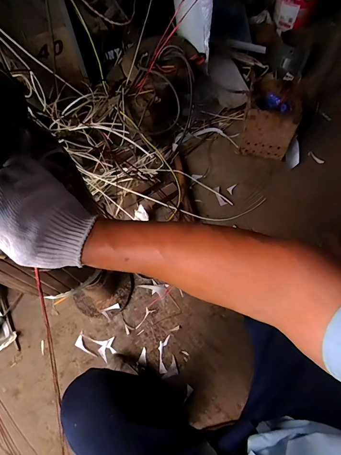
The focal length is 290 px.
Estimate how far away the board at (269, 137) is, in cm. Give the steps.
Opposite edges: (242, 129), (292, 140)
True size ≈ 19.9 cm
Size in the image = sqrt((292 - 242)^2 + (140 - 129)^2) = 51 px
Distance = focal length * true size / size in the image = 290 * 19.9 / 51 = 113.2 cm
